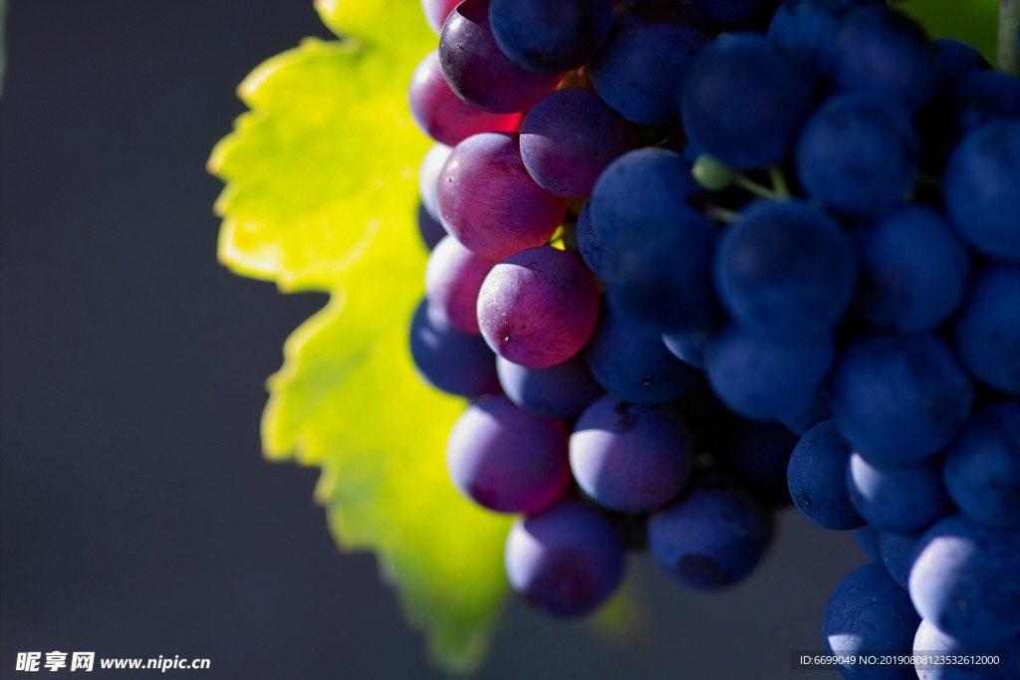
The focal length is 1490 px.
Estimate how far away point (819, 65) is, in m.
0.17
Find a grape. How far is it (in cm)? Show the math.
Location: (785, 270)
Opposite edges: (718, 247), (853, 294)
Apparent span = sqrt((853 - 718)**2 + (294 - 247)**2) = 143 px
True span ~ 1.5 cm
Distance = focal length * true span / apparent span = 1490 * 1.5 / 143 = 15.6 cm
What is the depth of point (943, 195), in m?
0.16
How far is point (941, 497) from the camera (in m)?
0.17
